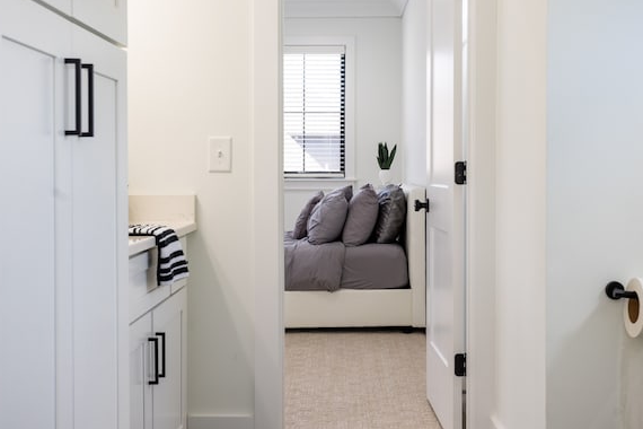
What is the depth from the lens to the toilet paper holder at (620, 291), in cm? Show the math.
Edges: (605, 294), (636, 292)
Physical span parallel to the image plane ≈ 8.1 cm
Apparent span = √((636 - 605)² + (294 - 292)²) = 31 px
Focal length ≈ 700 px
Depth = focal length · physical span / apparent span = 700 · 8.1 / 31 = 182.9 cm
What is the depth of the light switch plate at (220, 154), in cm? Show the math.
Edges: (220, 136), (220, 172)
Physical span parallel to the image plane ≈ 13.0 cm
Apparent span = 172 - 136 = 36 px
Depth = focal length · physical span / apparent span = 700 · 13.0 / 36 = 252.8 cm
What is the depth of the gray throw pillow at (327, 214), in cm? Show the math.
Edges: (337, 190), (320, 244)
Physical span parallel to the image plane ≈ 38.4 cm
Apparent span = √((337 - 320)² + (244 - 190)²) = 57 px
Depth = focal length · physical span / apparent span = 700 · 38.4 / 57 = 471.6 cm
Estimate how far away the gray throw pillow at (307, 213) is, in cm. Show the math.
Edges: (319, 191), (297, 239)
Physical span parallel to the image plane ≈ 38.8 cm
Apparent span = √((319 - 297)² + (239 - 191)²) = 53 px
Depth = focal length · physical span / apparent span = 700 · 38.8 / 53 = 512.5 cm
